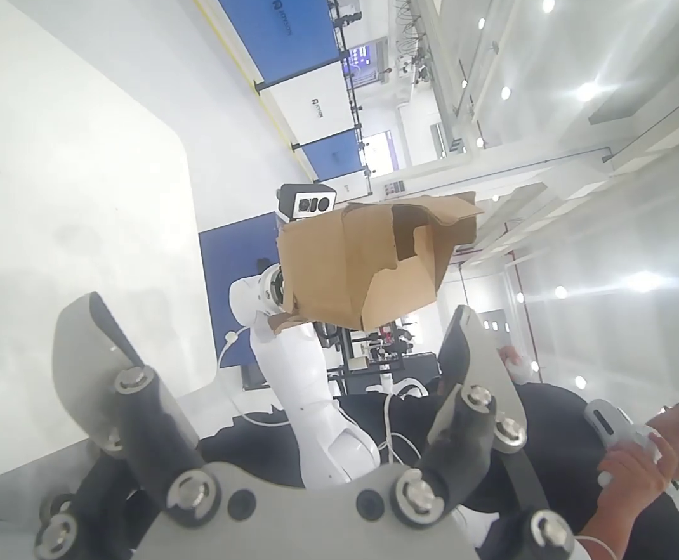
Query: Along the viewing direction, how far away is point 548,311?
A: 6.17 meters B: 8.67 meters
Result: A: 6.17 meters
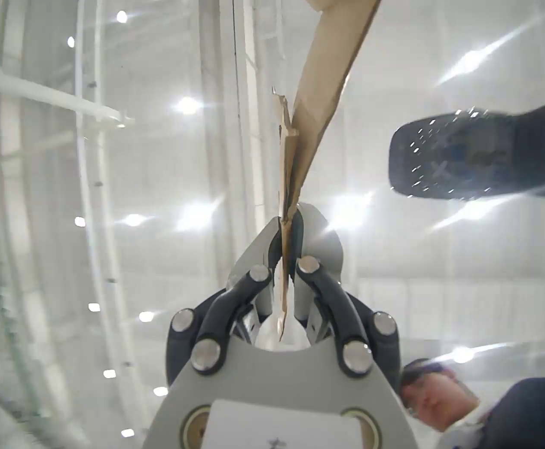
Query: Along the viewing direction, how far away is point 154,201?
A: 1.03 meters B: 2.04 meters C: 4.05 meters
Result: C: 4.05 meters
